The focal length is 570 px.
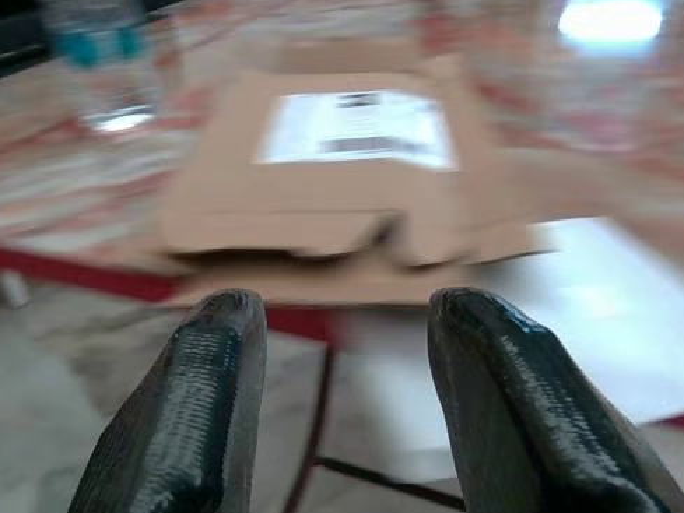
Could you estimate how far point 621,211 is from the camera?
261 millimetres

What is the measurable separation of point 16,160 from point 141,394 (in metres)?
0.367

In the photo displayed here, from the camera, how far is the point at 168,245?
0.230 meters

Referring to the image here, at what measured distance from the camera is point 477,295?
3.55 inches

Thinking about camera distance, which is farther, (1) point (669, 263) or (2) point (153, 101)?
(2) point (153, 101)

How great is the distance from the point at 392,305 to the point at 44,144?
0.304m

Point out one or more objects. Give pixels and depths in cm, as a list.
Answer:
- cardboard (343,160): 28.7 cm

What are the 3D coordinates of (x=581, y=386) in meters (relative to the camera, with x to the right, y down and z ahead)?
(0.029, 0.016, 0.070)

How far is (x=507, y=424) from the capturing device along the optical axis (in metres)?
0.068

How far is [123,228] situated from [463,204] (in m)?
0.162

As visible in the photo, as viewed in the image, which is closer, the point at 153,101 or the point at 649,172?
the point at 649,172

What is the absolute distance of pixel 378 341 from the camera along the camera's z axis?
198 mm

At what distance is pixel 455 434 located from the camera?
0.298 feet

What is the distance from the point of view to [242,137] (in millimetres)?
319

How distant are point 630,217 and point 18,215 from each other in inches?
11.93

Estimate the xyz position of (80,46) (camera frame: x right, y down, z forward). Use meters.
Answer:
(-0.170, -0.136, 0.360)

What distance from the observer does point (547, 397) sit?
0.220 ft

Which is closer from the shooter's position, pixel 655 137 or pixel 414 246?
pixel 414 246
